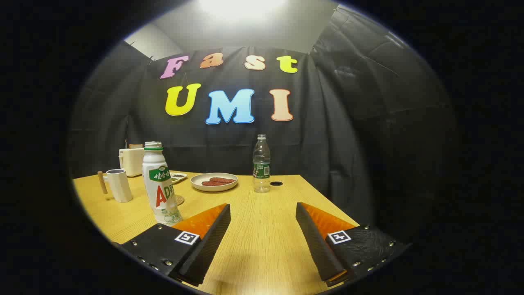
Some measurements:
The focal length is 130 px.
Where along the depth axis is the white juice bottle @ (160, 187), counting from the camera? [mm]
~176 mm
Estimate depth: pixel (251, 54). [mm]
~880 mm
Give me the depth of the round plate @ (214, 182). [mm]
~495 mm
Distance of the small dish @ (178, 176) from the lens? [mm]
~530 mm
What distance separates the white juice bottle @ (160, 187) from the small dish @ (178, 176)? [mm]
~423 mm
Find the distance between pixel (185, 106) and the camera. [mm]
~817 mm
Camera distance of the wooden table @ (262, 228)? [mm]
~231 mm
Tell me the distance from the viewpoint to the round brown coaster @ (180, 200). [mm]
~319 mm
